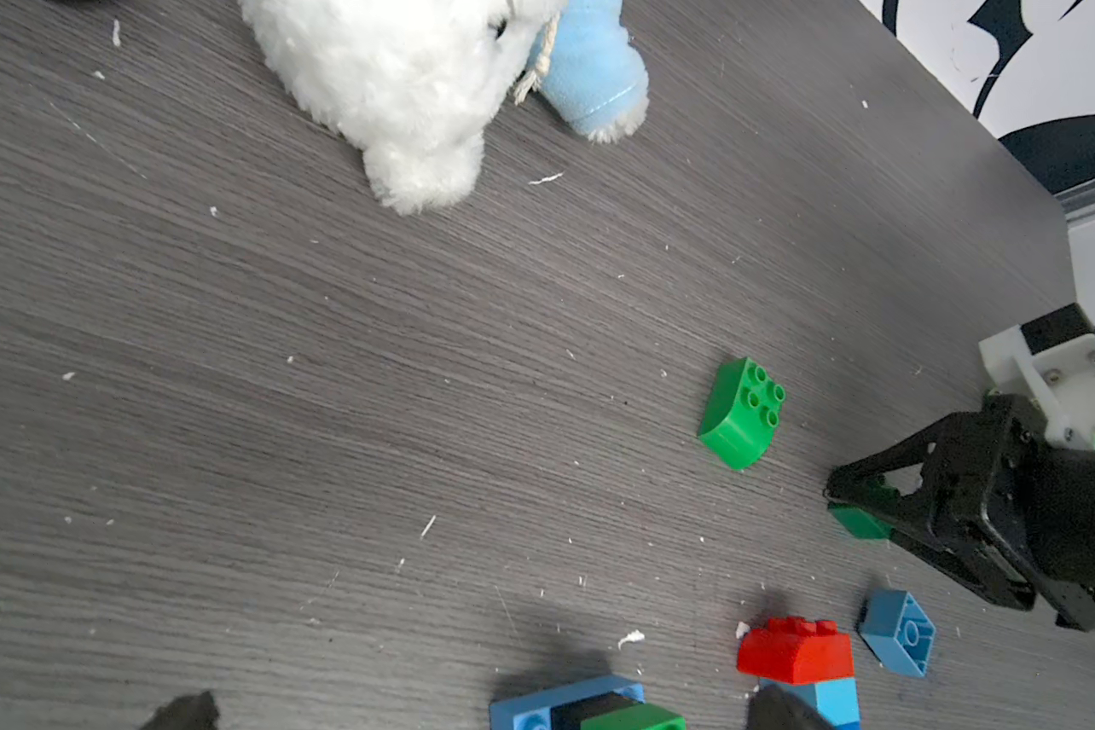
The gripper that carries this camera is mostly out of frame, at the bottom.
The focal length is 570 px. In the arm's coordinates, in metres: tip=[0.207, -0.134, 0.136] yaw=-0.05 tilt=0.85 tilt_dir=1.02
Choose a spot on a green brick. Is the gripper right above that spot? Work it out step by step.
Green brick: pixel (746, 397)
Spot straight below the gripper: (305, 643)
Gap right in the image ≈ 0.215 m
Gap up in the image ≈ 0.103 m
Image right, in the arm's axes = (cos(yaw), sin(yaw)) = (cos(-0.05), sin(-0.05)) = (0.999, -0.050)
Image up, in the arm's axes = (-sin(yaw), cos(yaw)) = (0.050, 0.999)
Move = gap right · image right + gap up · image up = 0.215 · (0.999, -0.050) + 0.103 · (0.050, 0.999) = (0.220, 0.092) m
Goal = tip + move = (0.207, -0.134) + (0.220, 0.092) = (0.427, -0.042) m
Distance to move = √(0.220² + 0.092²) = 0.238 m
Lined up (within 0.02 m)? 0.238 ≥ 0.02, so no
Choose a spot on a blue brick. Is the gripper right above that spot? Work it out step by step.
Blue brick: pixel (900, 632)
Spot straight below the gripper: (305, 643)
Gap right in the image ≈ 0.332 m
Gap up in the image ≈ -0.013 m
Image right, in the arm's axes = (cos(yaw), sin(yaw)) = (cos(-0.05), sin(-0.05)) = (0.999, -0.050)
Image up, in the arm's axes = (-sin(yaw), cos(yaw)) = (0.050, 0.999)
Move = gap right · image right + gap up · image up = 0.332 · (0.999, -0.050) + (-0.013) · (0.050, 0.999) = (0.331, -0.030) m
Goal = tip + move = (0.207, -0.134) + (0.331, -0.030) = (0.538, -0.164) m
Distance to move = √(0.331² + (-0.030)²) = 0.332 m
Lined up (within 0.02 m)? 0.332 ≥ 0.02, so no
